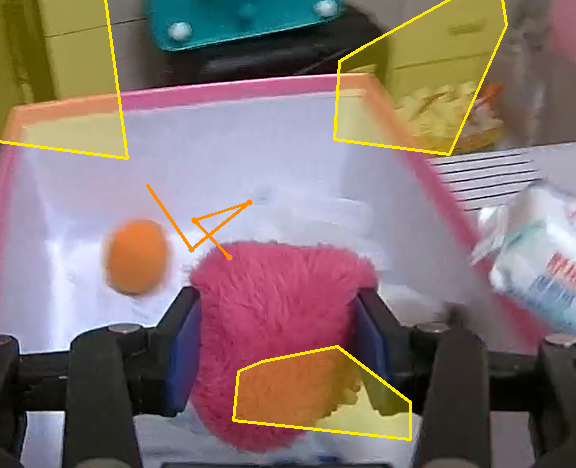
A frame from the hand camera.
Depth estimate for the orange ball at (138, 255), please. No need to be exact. 32 centimetres
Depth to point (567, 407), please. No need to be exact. 7 centimetres
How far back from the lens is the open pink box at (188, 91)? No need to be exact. 31 centimetres
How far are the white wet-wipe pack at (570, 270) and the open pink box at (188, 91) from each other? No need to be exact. 23 centimetres
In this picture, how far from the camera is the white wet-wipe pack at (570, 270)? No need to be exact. 12 centimetres
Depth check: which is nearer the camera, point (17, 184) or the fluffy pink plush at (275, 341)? the fluffy pink plush at (275, 341)
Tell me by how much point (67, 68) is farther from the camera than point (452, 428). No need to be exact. 87 centimetres
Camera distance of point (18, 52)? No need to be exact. 110 centimetres
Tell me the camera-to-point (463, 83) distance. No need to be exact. 129 centimetres
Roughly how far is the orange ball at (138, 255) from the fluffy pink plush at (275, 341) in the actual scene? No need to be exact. 20 centimetres
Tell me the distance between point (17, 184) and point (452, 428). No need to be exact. 26 centimetres
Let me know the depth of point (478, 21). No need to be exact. 119 centimetres
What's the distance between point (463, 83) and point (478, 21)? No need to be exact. 15 centimetres
